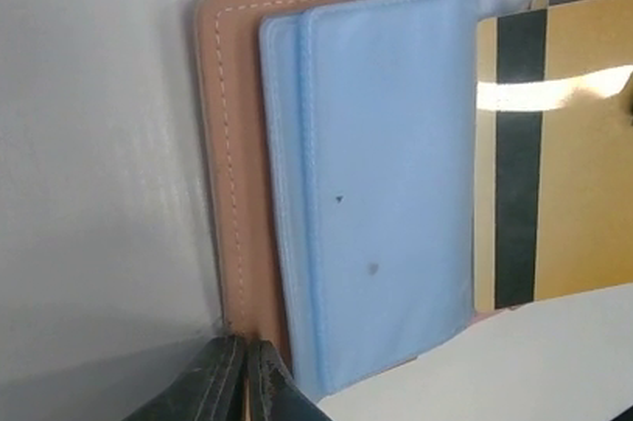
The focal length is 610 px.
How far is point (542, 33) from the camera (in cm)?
15.2
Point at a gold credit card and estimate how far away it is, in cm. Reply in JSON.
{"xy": [565, 168], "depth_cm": 17.0}
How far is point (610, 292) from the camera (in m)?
0.24
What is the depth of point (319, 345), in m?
0.16
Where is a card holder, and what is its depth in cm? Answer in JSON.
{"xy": [369, 80], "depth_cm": 13.5}
